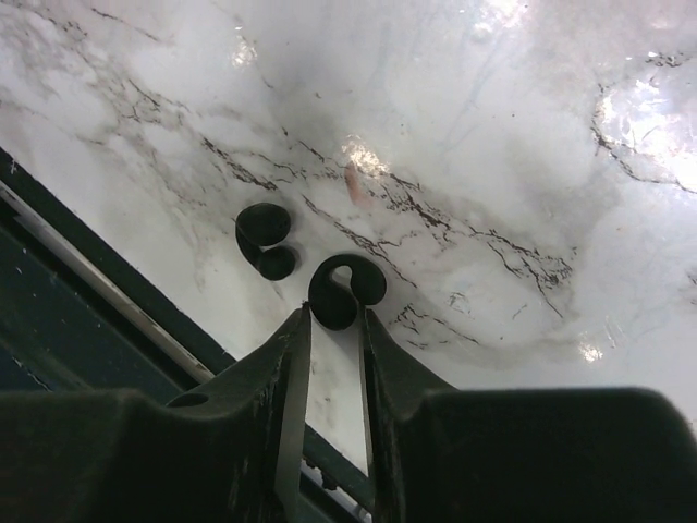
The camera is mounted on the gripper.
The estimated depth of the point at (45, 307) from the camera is 202 millimetres.
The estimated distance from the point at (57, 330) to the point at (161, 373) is 58 millimetres.
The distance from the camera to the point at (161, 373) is 197 millimetres.
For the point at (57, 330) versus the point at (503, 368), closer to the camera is the point at (503, 368).
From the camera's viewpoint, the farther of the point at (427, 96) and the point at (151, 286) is the point at (151, 286).
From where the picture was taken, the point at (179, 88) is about 142 millimetres away.
